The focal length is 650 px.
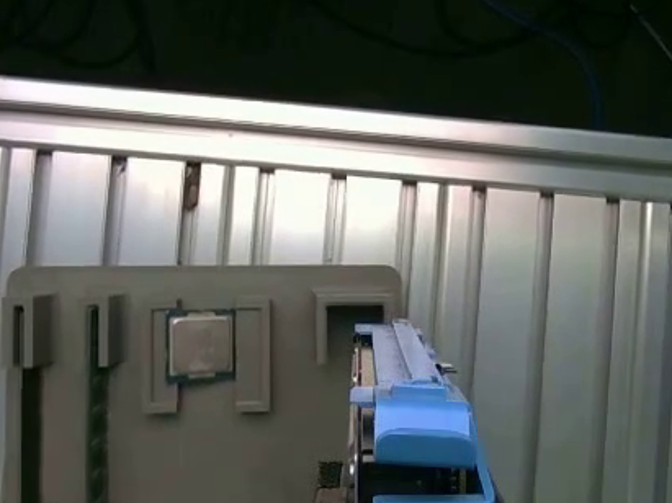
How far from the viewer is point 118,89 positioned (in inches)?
13.86

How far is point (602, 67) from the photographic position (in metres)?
1.168

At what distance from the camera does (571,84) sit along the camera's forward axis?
3.837ft

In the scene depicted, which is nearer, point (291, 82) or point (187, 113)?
point (187, 113)

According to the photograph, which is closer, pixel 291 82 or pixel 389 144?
pixel 389 144

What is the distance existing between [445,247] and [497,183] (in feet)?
0.152

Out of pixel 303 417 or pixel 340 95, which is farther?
pixel 340 95

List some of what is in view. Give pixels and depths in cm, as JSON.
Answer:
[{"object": "disk", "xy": [414, 467], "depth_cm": 11.9}, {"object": "ribbed table", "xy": [666, 330], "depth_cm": 35.8}, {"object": "grey parts tray", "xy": [273, 495], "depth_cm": 34.4}]

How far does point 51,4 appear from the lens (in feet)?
3.818

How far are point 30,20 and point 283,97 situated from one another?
0.468m

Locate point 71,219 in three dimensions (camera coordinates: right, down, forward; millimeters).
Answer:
(-140, -17, 350)

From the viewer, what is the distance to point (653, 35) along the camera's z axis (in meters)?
1.167

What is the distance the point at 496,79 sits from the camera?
3.831 ft

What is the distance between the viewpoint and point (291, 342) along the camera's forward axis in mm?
344

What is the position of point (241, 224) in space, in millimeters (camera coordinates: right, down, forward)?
(-51, -15, 352)

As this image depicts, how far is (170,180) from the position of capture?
1.156 feet

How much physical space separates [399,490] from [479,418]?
0.251 m

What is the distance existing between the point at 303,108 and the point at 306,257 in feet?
0.266
